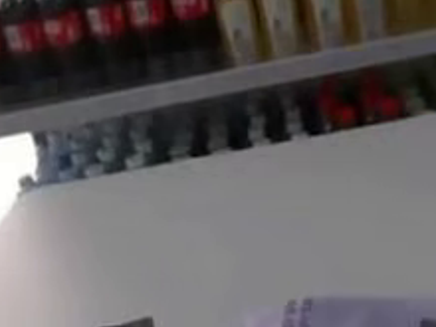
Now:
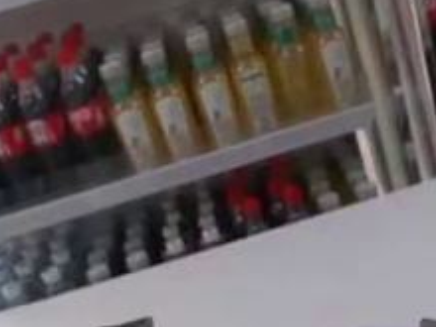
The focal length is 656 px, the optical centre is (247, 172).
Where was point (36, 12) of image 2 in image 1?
out of view
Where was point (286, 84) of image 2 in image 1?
out of view
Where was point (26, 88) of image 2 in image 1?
out of view
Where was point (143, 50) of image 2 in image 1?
out of view
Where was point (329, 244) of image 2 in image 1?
out of view
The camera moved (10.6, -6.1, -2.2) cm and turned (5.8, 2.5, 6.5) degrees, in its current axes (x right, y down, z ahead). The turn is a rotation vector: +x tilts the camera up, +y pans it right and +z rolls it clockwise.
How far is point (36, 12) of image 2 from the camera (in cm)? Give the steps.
In image 1: out of view, so can't triangulate
Depth by eye ≈ 135.0 cm
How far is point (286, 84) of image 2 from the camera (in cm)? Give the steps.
In image 1: out of view, so can't triangulate
Depth by eye ≈ 112.1 cm
